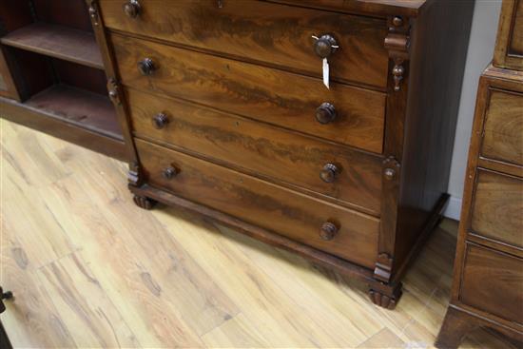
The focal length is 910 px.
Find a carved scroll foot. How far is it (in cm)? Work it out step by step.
Location: (385, 298)
Opposite edges: (370, 298), (400, 296)
Span in pixels = √((400 - 370)² + (298 - 296)²) = 30 px
Actual span ≈ 11.0 cm
Depth = focal length × actual span / span in pixels = 910 × 11.0 / 30 = 333.7 cm
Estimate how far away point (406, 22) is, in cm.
264.2
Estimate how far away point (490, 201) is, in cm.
273.4
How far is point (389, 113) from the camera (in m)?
2.848
